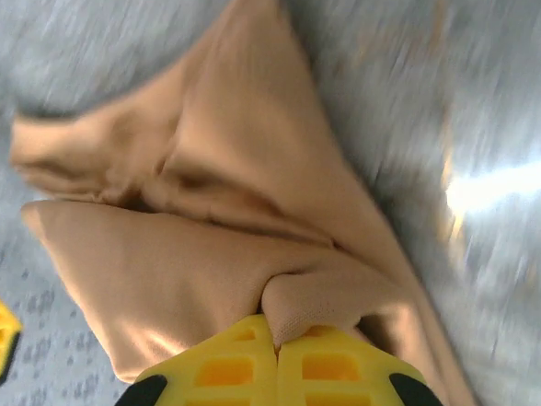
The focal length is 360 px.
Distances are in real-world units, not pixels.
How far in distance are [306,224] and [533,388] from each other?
0.108 meters

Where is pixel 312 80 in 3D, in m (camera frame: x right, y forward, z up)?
(0.010, 0.088, 0.030)

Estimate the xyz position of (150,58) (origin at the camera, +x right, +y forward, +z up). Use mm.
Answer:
(-38, 112, 46)

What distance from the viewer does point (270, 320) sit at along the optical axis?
8.1 centimetres

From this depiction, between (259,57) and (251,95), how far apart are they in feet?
0.033

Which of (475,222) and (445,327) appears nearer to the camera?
(475,222)

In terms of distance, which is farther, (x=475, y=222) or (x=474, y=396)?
(x=474, y=396)

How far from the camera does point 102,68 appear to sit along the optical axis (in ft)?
0.422

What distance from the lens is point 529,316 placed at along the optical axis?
4.18 inches

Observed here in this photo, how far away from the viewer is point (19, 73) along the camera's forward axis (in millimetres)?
163

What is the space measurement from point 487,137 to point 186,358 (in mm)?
78

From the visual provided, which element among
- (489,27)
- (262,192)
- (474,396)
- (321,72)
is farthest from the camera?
(474,396)

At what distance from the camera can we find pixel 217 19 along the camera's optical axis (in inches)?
3.54

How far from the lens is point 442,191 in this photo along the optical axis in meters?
0.092

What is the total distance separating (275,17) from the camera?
0.080m

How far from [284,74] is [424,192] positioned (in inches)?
1.88

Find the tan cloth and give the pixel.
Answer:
(161, 262)

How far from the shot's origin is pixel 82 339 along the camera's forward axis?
70.6cm
